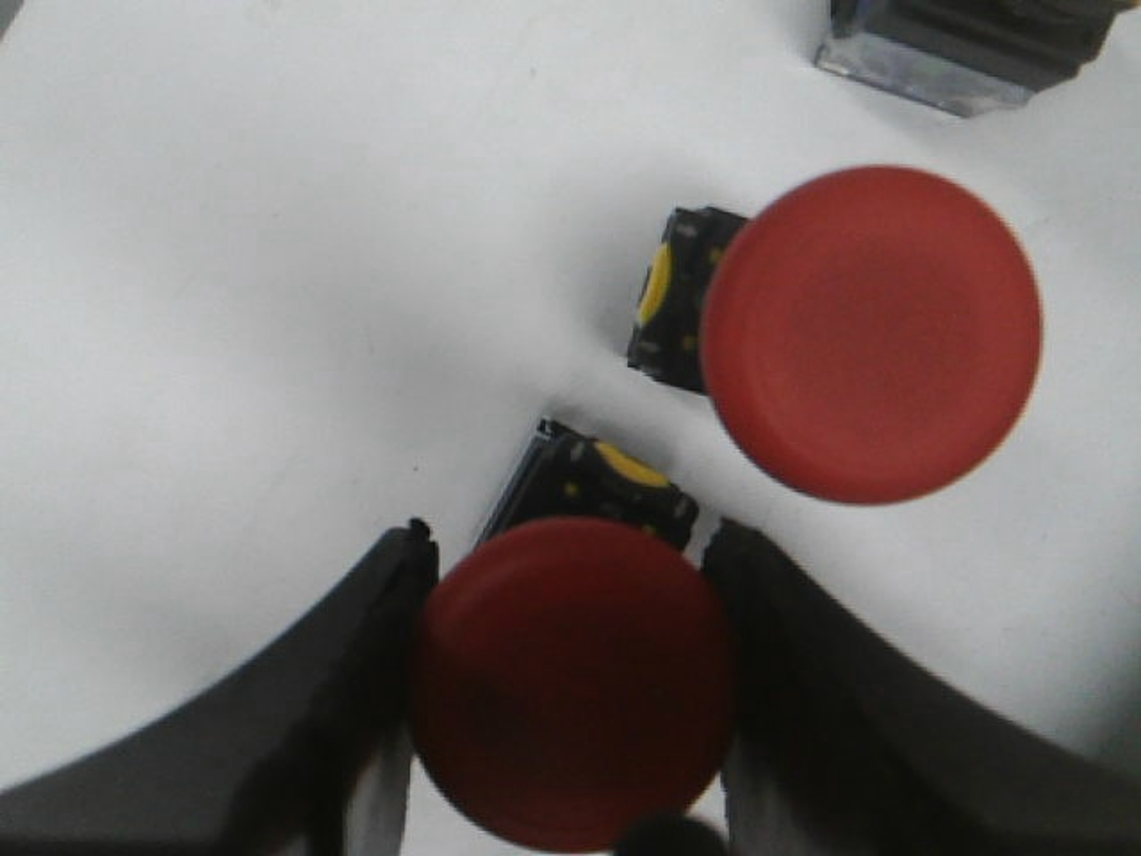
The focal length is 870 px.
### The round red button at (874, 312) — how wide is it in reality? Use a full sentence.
The physical width of the round red button at (874, 312) comes out to 3.8 centimeters.

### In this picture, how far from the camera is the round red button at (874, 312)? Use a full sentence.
The scene depth at the round red button at (874, 312) is 9.6 centimeters.

